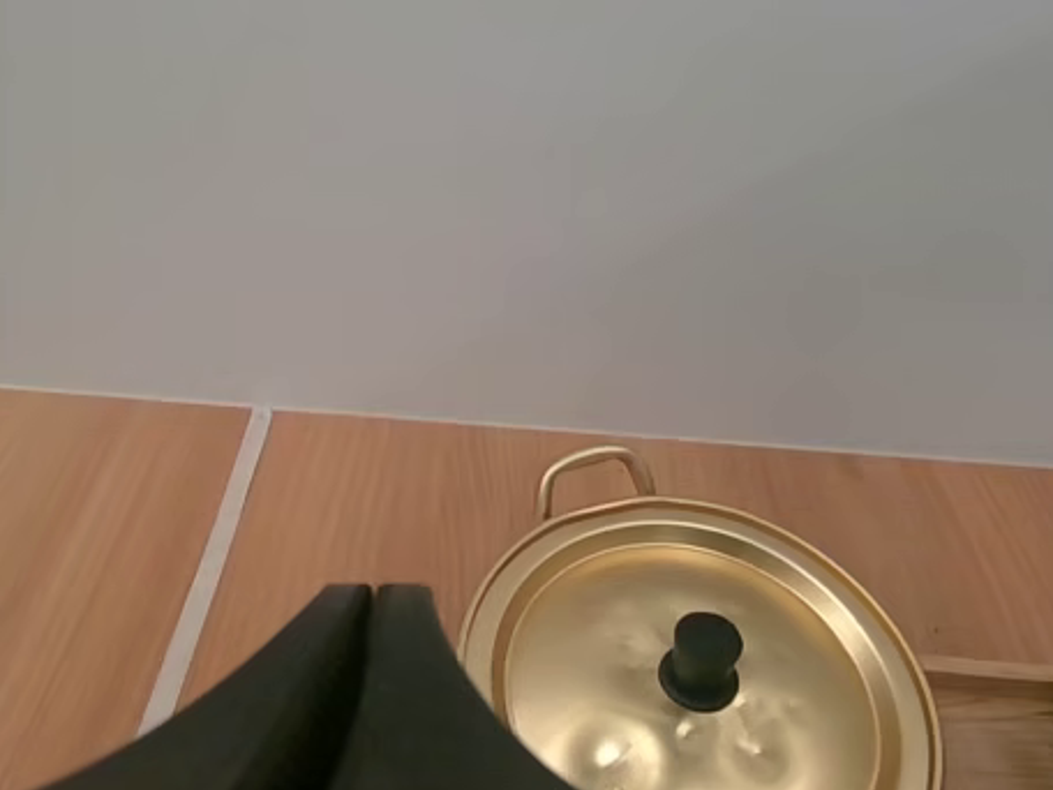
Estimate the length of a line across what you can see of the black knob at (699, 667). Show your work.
Actual size ~ 3.4 cm
Edges: (694, 712), (705, 614)
Size in pixels = sqrt((705 - 694)**2 + (712 - 614)**2) = 99 px
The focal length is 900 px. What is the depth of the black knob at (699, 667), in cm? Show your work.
Depth = focal length * actual size / size in pixels = 900 * 3.4 / 99 = 30.9 cm
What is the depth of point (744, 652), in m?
0.327
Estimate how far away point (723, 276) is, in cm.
43.6
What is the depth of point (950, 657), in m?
0.414
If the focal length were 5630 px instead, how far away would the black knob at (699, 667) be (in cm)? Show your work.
Depth = focal length * actual size / size in pixels = 5630 * 3.4 / 99 = 193.4 cm
